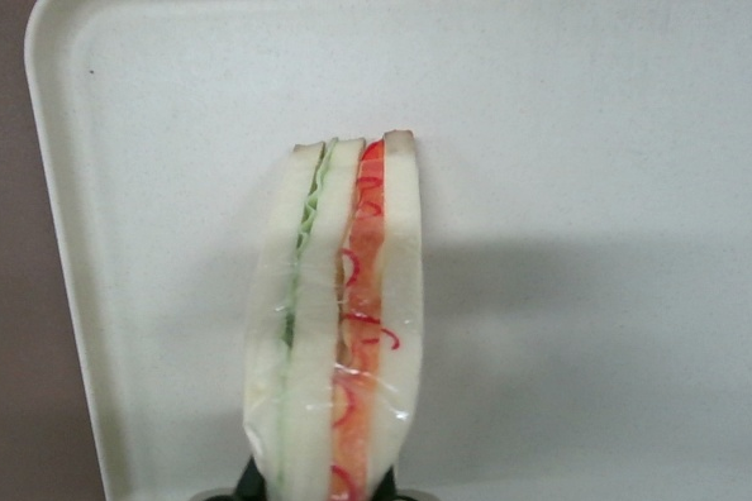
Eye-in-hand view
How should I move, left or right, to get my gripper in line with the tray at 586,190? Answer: right
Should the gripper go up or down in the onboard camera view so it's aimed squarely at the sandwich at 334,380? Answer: up
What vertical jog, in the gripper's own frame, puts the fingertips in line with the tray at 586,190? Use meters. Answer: up: 0.093
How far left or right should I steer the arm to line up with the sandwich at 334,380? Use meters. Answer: right: 0.005
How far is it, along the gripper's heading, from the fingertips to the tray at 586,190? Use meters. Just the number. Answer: 0.044
